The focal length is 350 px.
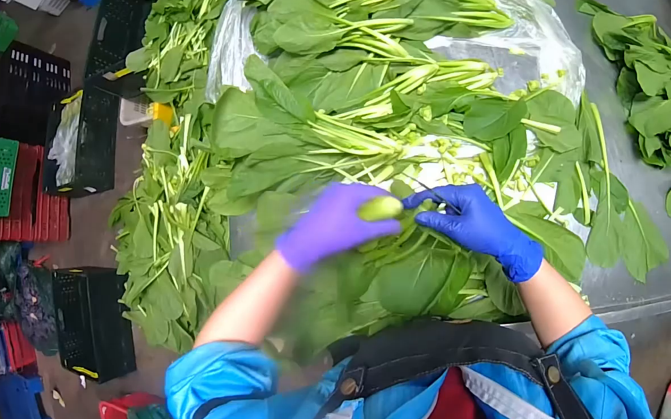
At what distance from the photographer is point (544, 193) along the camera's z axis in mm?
519

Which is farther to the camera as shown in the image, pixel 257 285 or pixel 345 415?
pixel 257 285

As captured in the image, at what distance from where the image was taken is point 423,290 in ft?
1.564

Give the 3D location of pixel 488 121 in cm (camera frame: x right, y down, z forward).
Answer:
(24.9, -14.4, 51.5)

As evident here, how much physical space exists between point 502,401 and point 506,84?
54.2 centimetres

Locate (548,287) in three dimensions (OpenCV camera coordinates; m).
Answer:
(0.245, 0.083, 0.337)

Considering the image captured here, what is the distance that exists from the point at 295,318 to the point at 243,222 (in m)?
0.203

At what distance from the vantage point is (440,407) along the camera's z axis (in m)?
0.235

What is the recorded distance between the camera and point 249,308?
34.9 cm

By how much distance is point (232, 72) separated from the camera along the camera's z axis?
2.153 ft

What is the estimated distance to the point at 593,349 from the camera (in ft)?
0.914

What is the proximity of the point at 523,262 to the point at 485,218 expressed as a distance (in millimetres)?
67

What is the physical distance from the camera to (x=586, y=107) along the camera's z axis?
0.490m

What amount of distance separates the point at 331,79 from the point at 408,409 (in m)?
0.540

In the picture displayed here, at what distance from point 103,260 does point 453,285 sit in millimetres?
1871

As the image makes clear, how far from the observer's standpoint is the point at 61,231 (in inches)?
63.69

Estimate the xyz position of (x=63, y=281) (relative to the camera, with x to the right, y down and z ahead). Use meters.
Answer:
(-1.494, 0.381, 1.473)

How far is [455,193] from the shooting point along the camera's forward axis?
1.192ft

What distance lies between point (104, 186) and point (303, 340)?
1.515 m
